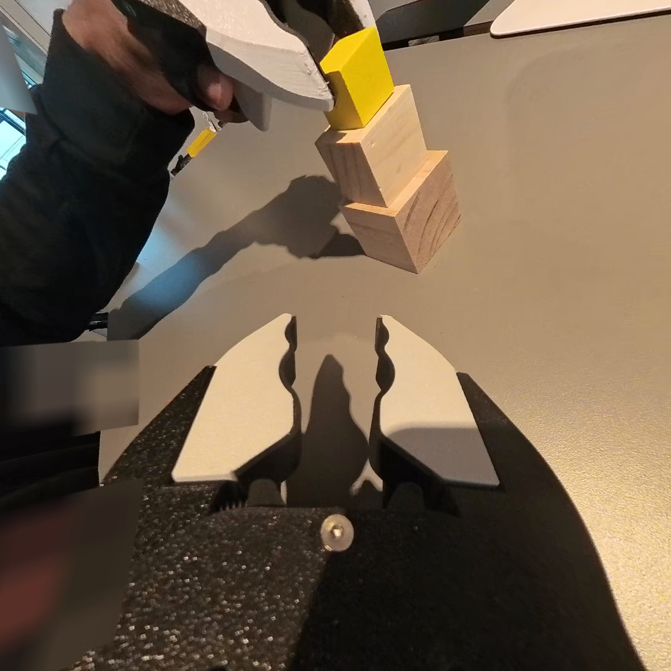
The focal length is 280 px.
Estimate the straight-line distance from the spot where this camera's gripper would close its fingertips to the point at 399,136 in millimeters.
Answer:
97

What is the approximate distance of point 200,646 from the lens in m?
0.037

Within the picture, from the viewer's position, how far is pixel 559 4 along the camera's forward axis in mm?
250

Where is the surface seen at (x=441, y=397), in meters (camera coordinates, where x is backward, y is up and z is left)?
(-0.080, -0.018, -0.030)

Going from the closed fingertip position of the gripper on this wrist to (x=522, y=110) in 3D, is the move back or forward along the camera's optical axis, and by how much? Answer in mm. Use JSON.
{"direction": "forward", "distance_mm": 73}

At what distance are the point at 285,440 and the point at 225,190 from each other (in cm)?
50.4

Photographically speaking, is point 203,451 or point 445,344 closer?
point 203,451

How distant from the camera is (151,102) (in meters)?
0.203

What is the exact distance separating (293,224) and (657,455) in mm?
306

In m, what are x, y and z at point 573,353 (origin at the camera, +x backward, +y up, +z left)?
(-0.128, -0.008, -0.108)

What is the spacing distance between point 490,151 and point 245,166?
401 millimetres

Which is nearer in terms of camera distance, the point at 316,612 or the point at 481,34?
the point at 316,612

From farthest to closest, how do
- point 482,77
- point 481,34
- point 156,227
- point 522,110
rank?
1. point 156,227
2. point 481,34
3. point 482,77
4. point 522,110

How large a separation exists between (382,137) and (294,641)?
17.3cm

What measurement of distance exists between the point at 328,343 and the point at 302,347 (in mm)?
23

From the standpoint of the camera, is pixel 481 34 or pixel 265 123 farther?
pixel 481 34

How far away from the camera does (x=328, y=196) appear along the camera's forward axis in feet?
0.973

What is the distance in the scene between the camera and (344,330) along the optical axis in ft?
0.657

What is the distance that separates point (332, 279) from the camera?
0.232 m

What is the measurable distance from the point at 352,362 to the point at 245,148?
522 mm

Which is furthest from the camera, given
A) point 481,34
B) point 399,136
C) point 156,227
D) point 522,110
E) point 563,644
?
point 156,227

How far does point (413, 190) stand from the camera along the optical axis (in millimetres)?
157

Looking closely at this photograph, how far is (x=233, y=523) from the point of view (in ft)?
0.162

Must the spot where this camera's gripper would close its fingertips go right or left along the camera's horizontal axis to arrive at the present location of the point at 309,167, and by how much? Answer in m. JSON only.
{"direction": "left", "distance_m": 0.033}

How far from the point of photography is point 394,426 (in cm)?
7.2

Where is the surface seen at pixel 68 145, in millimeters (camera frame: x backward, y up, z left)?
(-209, 141, 198)

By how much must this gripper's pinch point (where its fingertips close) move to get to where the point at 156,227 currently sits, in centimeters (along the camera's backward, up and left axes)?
(-41.5, 20.3, 35.4)
